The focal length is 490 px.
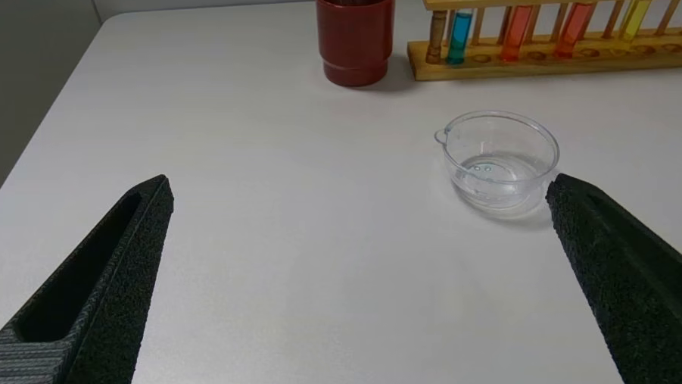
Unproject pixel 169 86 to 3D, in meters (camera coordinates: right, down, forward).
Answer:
(-0.185, -0.113, 0.522)

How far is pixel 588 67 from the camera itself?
0.508 m

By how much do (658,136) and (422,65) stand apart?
225 millimetres

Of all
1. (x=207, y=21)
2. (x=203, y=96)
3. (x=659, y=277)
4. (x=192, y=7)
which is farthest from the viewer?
(x=192, y=7)

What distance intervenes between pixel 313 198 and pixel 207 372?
0.159 m

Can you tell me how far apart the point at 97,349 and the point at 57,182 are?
0.404 meters

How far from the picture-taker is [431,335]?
0.308 m

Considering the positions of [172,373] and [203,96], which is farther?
[203,96]

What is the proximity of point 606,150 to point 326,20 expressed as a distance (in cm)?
28.1

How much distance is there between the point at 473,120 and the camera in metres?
0.426

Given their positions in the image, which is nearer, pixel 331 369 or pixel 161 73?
pixel 331 369

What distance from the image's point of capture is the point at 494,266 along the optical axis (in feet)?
1.131

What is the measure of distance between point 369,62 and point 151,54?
26.6cm

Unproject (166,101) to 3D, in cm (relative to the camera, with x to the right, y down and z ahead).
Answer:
(-18.1, -9.3, 50.2)

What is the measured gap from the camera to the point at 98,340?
79mm

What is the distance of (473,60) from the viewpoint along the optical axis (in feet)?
1.681

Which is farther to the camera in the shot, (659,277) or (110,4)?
(110,4)

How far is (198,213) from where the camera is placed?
38.8 centimetres

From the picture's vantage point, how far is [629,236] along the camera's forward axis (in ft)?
0.329

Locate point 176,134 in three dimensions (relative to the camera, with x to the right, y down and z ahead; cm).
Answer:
(-15.7, -5.5, 46.2)

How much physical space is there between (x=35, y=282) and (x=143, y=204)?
30.6cm

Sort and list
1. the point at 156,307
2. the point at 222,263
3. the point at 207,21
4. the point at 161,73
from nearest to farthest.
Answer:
the point at 156,307 < the point at 222,263 < the point at 161,73 < the point at 207,21

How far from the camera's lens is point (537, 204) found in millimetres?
383
